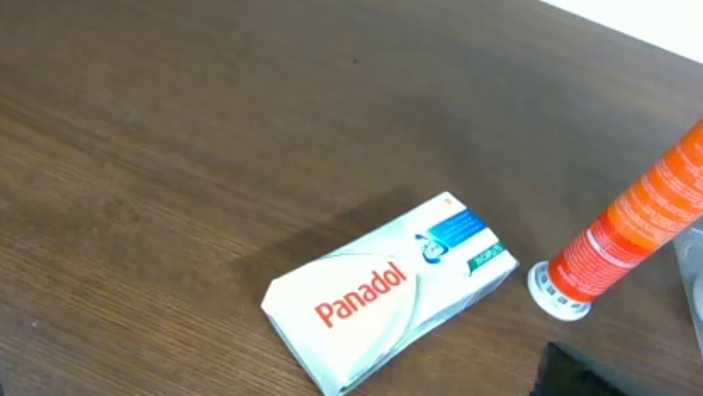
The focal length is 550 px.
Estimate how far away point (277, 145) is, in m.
0.327
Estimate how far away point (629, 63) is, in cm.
51.2
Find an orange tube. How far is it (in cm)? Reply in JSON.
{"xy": [666, 192], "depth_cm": 22.7}
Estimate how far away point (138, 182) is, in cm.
28.3
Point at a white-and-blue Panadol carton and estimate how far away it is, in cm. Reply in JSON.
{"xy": [391, 293], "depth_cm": 23.8}
